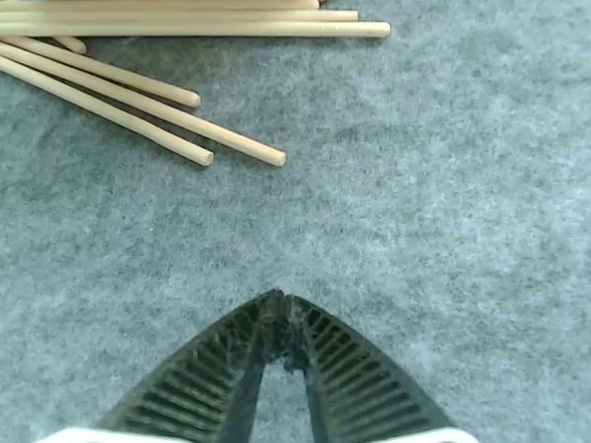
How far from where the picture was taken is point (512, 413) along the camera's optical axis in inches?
5.14

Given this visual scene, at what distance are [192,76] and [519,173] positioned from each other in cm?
13.0

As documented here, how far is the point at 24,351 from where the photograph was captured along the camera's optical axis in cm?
16.1

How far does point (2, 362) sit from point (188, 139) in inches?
3.99

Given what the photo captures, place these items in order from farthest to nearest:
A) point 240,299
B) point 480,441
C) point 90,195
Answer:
point 90,195 > point 240,299 > point 480,441

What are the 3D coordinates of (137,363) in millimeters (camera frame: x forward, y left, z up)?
(153, 52, -47)

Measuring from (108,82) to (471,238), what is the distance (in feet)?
0.495

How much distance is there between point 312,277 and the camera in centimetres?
15.3

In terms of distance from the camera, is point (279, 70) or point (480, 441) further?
point (279, 70)

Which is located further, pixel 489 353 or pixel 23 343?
pixel 23 343

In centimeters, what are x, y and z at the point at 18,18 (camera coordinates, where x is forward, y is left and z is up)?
(19.4, 11.6, 8.5)

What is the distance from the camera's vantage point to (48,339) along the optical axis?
0.528 ft

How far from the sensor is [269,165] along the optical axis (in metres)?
0.169

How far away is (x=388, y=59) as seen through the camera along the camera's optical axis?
0.174 meters

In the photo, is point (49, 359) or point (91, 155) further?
point (91, 155)

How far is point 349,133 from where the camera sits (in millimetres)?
167

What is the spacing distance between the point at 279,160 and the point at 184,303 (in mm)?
60

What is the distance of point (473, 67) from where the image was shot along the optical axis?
0.547 feet

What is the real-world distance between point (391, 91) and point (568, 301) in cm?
9.3

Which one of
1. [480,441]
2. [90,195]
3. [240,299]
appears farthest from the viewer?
[90,195]

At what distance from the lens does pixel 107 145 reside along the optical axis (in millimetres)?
183

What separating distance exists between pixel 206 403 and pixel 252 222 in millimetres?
83

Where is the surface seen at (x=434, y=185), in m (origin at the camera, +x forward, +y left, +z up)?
(0.156, -0.048, 0.013)
